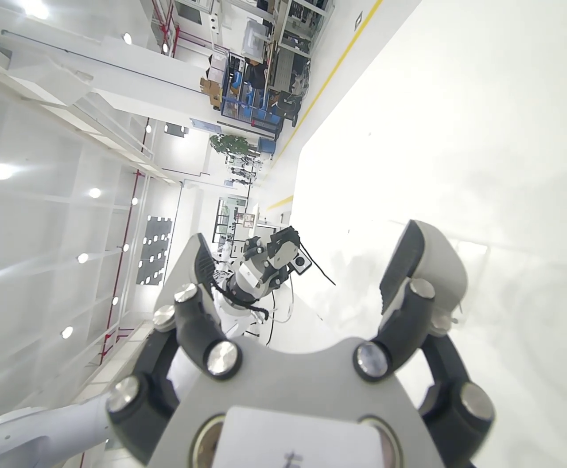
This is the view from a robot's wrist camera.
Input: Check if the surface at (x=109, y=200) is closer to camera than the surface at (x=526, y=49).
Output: No
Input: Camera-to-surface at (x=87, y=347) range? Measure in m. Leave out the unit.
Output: 5.24
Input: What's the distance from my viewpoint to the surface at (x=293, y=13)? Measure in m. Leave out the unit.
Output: 3.35
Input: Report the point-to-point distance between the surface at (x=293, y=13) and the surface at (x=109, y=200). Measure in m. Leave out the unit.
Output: 6.49
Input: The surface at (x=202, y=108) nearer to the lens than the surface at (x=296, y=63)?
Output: No
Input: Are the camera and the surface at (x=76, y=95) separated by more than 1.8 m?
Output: Yes
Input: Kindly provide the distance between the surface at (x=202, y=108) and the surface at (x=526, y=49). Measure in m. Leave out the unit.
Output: 5.76
